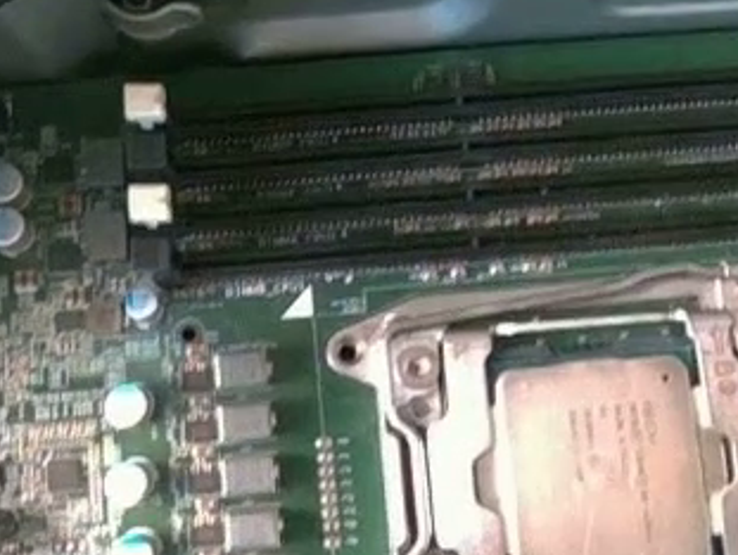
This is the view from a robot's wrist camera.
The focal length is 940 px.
Question: Checking: how far is point (473, 69) from my camera right now (millimeters)? A rough figure will do. Write numbers in words.
Answer: two hundred three millimetres

Question: How far away from the viewer does point (710, 110) sit (millimeters)? A rough figure will do. Write numbers in words.
Answer: two hundred millimetres

Question: Does the gap between the lens and point (79, 8) exceed 94 millimetres?
Answer: yes

Question: Say the depth of point (530, 217). I need it in millimeters. A rough figure will do. Write numbers in words.
Answer: one hundred ninety-six millimetres

Question: how far is it point (79, 8) to point (473, 69)
I need it in millimeters. A rough figure will do. Write numbers in words.
Answer: eighty-two millimetres

Question: What distance separates point (630, 437) from the camera (millimeters)? A rough figure will do. Write numbers in words.
Answer: one hundred eighty-three millimetres

Question: Let me know whether point (48, 468) is farther from the camera than 400 millimetres.
Answer: no

